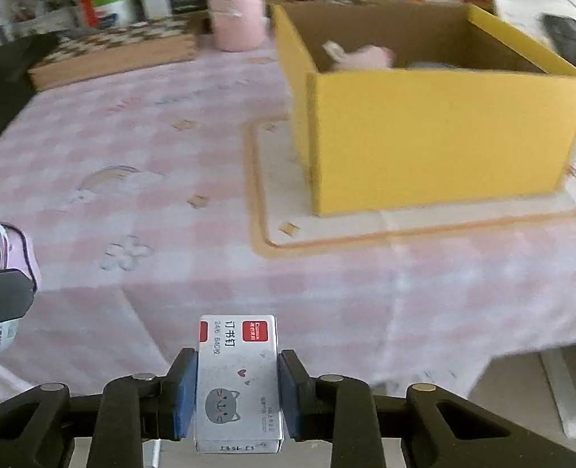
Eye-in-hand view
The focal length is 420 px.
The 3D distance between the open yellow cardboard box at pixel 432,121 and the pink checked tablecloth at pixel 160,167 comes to 24.8 cm.
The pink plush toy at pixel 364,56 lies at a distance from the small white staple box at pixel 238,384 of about 33.2 cm.
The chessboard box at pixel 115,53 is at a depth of 57.4 cm.
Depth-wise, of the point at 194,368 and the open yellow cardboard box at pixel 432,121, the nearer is the point at 194,368.
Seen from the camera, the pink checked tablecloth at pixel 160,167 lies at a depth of 38.7 cm.
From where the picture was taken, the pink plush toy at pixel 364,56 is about 36.8 cm away.
